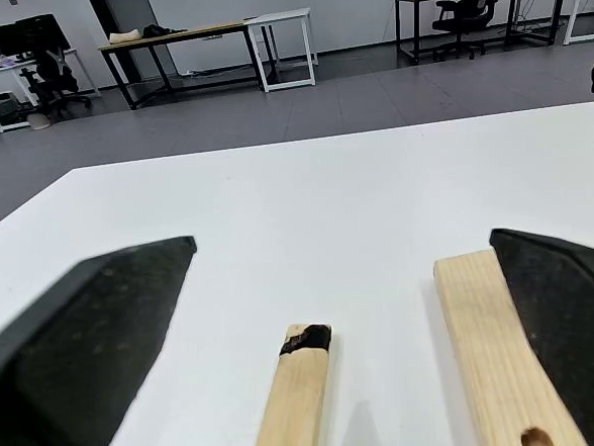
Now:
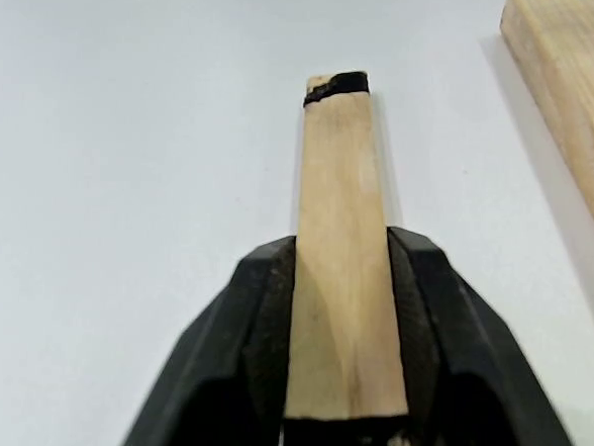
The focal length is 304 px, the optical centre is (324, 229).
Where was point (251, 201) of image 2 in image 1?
[230, 438]
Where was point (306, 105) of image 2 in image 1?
[281, 355]
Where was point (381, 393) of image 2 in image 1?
out of view
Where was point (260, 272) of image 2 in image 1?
out of view
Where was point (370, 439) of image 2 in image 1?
out of view
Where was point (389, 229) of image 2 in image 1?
out of view
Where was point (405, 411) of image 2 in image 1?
out of view
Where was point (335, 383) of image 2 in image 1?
out of view
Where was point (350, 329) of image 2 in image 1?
out of view
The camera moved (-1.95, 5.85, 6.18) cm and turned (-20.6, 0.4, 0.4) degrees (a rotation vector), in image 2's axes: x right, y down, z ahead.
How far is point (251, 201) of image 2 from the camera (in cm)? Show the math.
Same point in image 1: (230, 438)
Lens distortion: small
Corrected for the turn = (230, 438) rotated by (20.6, -0.4, -0.4) degrees = (243, 305)
Shift in y = 305 - 201 = 104 px
Pixels from centre = 305 - 229 = 76 px
Depth = (focal length * move down - pixels from centre * move ahead) / shift = (304 * 5.85 - 76 * 6.18) / 104 = (1778.4 - 469.68) / 104 = 1308.72 / 104 = 12.6 cm
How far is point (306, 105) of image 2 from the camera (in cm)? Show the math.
Same point in image 1: (281, 355)
Lens distortion: small
Corrected for the turn = (281, 355) rotated by (20.6, -0.4, -0.4) degrees = (283, 239)
Shift in y = 239 - 105 = 134 px
Pixels from centre = 239 - 229 = 10 px
Depth = (focal length * move down - pixels from centre * move ahead) / shift = (304 * 5.85 - 10 * 6.18) / 134 = (1778.4 - 61.8) / 134 = 1716.6 / 134 = 12.8 cm
